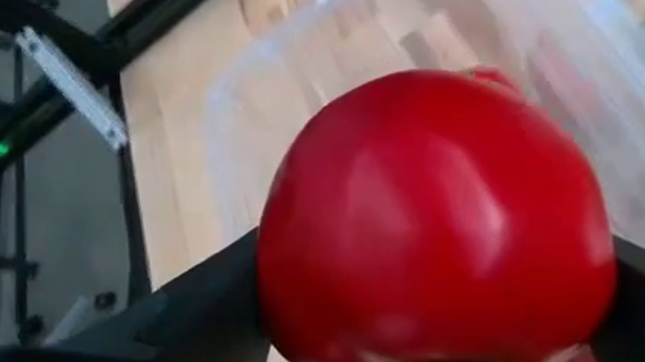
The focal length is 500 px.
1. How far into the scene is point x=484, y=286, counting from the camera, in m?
Approx. 0.067 metres.
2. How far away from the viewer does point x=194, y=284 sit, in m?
Approx. 0.080 metres.
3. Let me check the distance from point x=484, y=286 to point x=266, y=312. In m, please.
Approx. 0.040 metres.
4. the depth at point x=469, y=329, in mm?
Approx. 69 millimetres.
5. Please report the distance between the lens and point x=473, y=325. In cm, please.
Approx. 6.9 centimetres.
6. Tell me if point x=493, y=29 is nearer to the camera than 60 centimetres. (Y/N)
Y.
